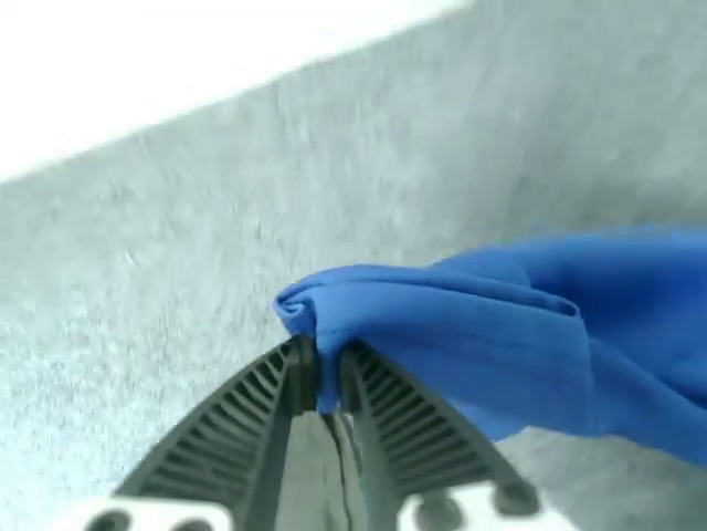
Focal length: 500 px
From the viewpoint of this photo, the surface at 451,115 is 351 mm away.
Taking depth into account, the surface at 324,92 and the surface at 209,337 are 206 mm apart.
In this image, the depth of the surface at 209,337 is roughly 365 mm.
Measured from the camera, the surface at 603,489 is 271 mm away.
